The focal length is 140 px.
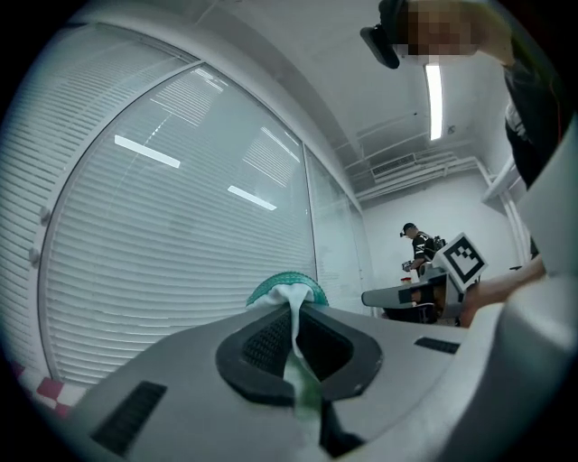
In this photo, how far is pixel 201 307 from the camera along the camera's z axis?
0.319 meters

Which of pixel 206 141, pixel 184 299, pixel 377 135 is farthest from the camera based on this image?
pixel 377 135

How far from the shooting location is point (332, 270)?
94.7 centimetres

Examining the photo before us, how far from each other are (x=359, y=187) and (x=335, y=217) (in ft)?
6.389

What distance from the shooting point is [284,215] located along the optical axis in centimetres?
70.0

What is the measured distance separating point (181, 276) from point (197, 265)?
0.181 feet

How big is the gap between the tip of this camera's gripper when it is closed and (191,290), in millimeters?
365

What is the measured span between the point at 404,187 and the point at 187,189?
3258 millimetres

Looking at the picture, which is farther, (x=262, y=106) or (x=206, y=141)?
(x=262, y=106)

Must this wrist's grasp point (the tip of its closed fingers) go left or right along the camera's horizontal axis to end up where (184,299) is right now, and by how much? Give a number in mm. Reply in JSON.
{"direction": "left", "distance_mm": 294}

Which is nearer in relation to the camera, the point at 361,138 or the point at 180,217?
the point at 180,217

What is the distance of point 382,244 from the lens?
2.355 m

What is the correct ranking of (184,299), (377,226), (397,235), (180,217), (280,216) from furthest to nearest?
(377,226), (397,235), (280,216), (180,217), (184,299)

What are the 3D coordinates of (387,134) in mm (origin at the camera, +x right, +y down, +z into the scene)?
(1718, -1723, 1802)

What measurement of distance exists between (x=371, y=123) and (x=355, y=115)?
332 millimetres

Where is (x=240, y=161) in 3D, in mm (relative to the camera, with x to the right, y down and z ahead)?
(-225, -317, 555)

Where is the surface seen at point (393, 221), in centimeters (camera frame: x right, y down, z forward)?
(206.3, -21.2, 236.5)

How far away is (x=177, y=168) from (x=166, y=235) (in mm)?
225

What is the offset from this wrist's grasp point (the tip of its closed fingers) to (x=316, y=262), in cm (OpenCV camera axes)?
(14.8, 12.9, 69.2)

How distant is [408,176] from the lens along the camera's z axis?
1.971 metres

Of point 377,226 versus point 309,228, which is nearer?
point 309,228

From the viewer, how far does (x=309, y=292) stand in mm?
105

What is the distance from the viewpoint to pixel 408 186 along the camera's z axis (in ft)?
7.036

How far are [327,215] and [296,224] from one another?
474 millimetres

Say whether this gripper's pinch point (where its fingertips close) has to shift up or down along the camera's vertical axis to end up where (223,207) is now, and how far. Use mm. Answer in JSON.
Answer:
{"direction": "up", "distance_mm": 139}

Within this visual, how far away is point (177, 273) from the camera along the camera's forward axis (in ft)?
0.973

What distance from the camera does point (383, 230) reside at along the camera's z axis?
2.430 metres
